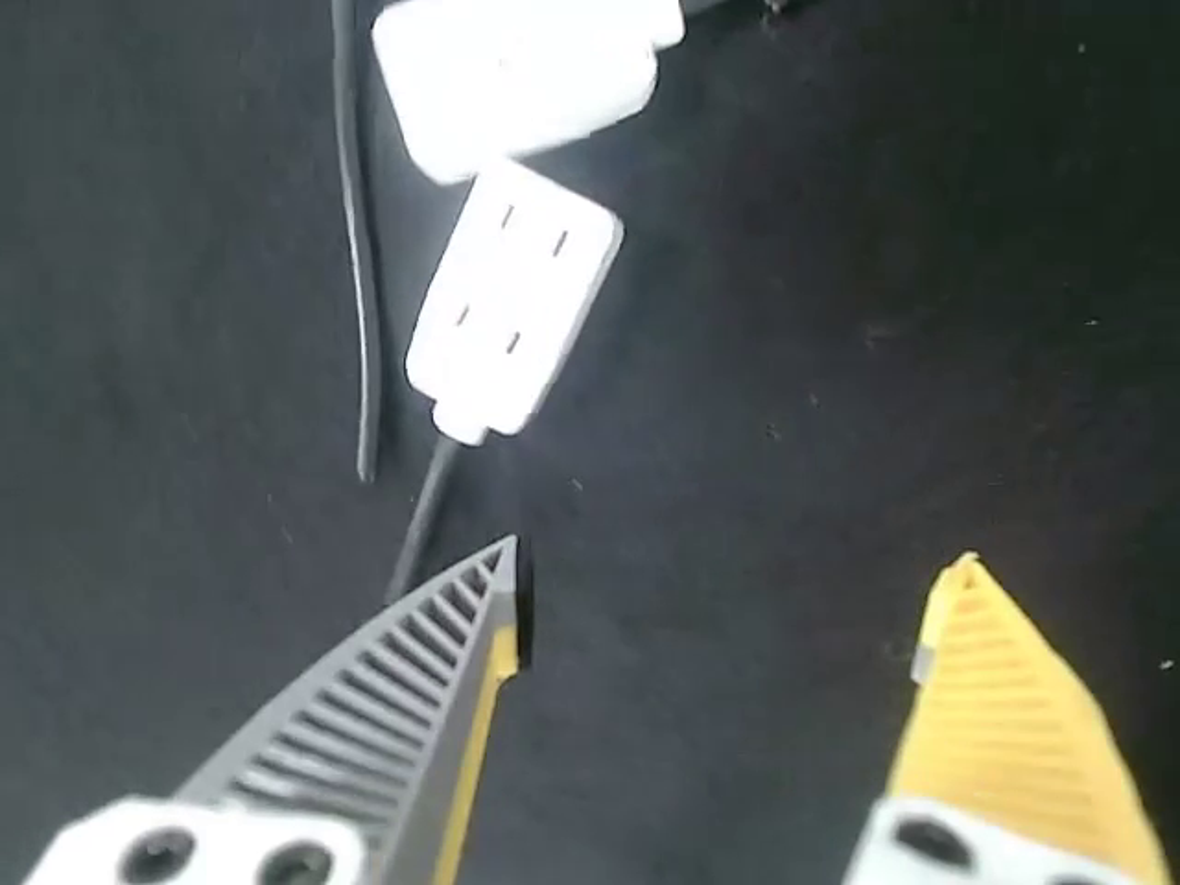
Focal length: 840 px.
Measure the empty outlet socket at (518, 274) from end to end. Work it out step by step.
True span ≈ 5.9 cm
Edges: (443, 433), (560, 187)
Apparent span = √((560 − 443)² + (433 − 187)²) = 272 px
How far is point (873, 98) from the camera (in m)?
0.167
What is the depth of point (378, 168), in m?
0.187
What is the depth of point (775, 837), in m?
0.201
